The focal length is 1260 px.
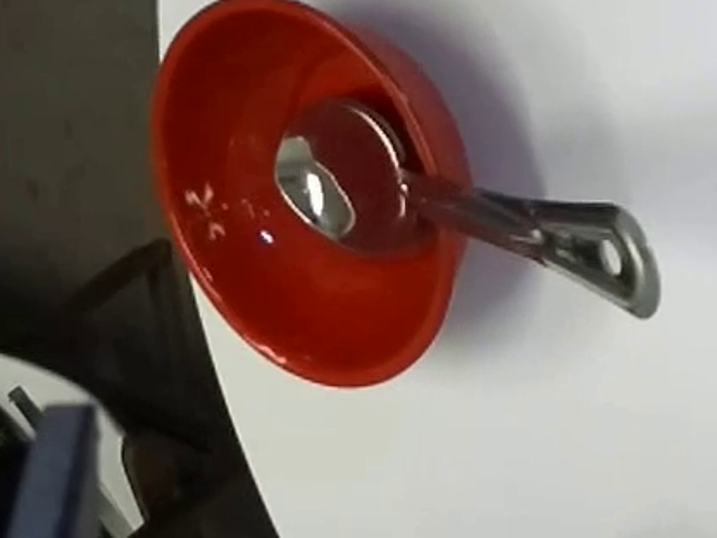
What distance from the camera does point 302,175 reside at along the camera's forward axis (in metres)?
0.515

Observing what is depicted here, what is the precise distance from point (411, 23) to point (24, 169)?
1.637 meters

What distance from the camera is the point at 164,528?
140.5 cm

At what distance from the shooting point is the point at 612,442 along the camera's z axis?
1.707ft

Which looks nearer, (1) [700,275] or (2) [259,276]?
(1) [700,275]

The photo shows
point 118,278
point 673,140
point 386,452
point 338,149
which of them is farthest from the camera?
point 118,278

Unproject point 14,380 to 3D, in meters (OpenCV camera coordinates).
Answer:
(-0.385, 0.124, 1.376)

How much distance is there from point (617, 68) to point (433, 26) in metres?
0.080

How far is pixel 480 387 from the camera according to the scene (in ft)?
1.829

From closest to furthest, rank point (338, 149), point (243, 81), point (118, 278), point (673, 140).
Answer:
1. point (673, 140)
2. point (338, 149)
3. point (243, 81)
4. point (118, 278)

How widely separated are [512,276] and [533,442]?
0.078m

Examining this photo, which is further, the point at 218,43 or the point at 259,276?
the point at 259,276

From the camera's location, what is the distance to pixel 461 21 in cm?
48.7

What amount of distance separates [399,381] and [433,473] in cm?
4.8

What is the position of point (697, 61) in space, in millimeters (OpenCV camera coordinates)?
(108, -67, 431)

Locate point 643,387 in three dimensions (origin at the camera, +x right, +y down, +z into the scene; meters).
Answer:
(0.107, 0.045, 0.499)

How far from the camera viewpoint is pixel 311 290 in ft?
1.779

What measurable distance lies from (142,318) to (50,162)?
293mm

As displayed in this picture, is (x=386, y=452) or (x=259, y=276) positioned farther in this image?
(x=386, y=452)

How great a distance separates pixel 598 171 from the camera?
47.2 cm

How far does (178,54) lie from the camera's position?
518 mm

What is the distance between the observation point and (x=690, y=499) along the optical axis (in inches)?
19.87

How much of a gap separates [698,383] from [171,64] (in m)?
0.242
